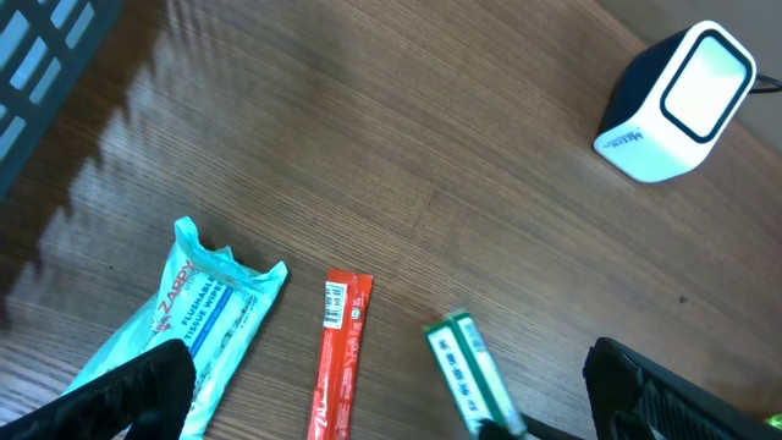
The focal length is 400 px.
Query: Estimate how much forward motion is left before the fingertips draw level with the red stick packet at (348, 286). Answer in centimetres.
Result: Something like 17.4 centimetres.
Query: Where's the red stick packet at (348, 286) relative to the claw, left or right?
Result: For the red stick packet at (348, 286), it's left.
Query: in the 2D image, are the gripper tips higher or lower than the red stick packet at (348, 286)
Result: In the 2D image, the gripper tips appear lower than the red stick packet at (348, 286).
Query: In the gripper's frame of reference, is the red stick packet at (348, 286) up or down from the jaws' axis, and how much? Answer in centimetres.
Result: It's 10.2 centimetres down.
